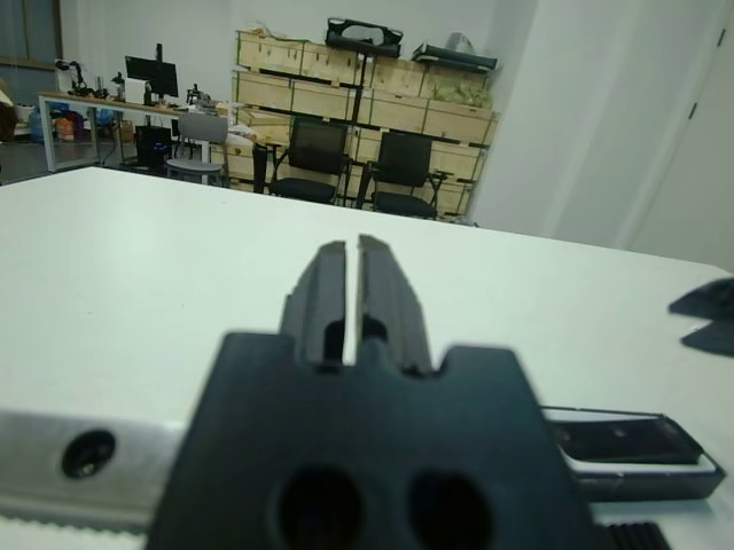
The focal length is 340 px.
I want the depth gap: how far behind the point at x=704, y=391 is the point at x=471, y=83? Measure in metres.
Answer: 2.42m
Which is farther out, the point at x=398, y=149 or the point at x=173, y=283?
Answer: the point at x=398, y=149
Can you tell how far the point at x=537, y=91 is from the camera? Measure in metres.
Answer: 2.41m
